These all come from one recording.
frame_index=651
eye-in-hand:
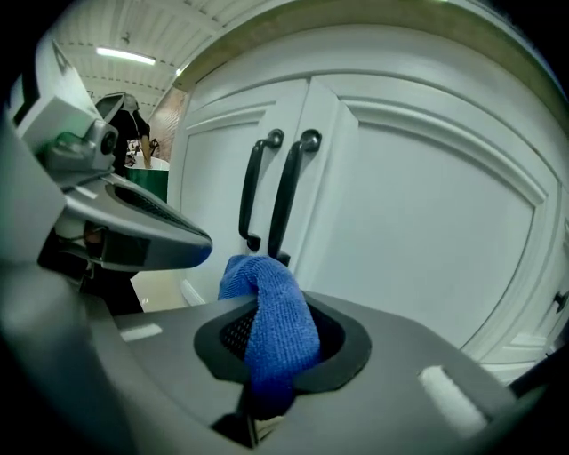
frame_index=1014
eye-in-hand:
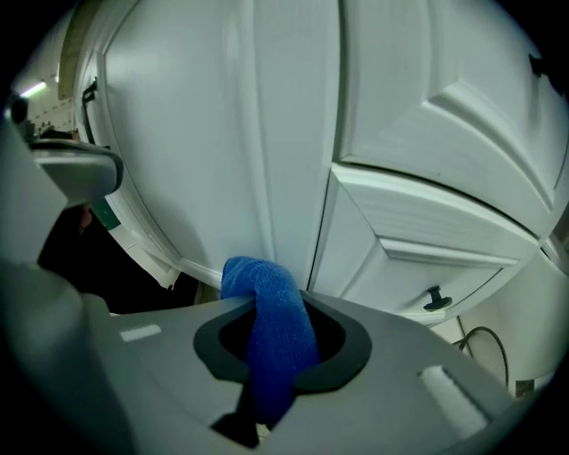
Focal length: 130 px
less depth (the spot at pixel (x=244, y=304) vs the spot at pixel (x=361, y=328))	spot at pixel (x=361, y=328)
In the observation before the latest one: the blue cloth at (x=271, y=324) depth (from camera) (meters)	0.055
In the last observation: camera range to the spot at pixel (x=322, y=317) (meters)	0.069
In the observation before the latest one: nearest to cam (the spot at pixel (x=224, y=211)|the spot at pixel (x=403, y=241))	spot at pixel (x=403, y=241)
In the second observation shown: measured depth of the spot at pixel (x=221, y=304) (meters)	0.071
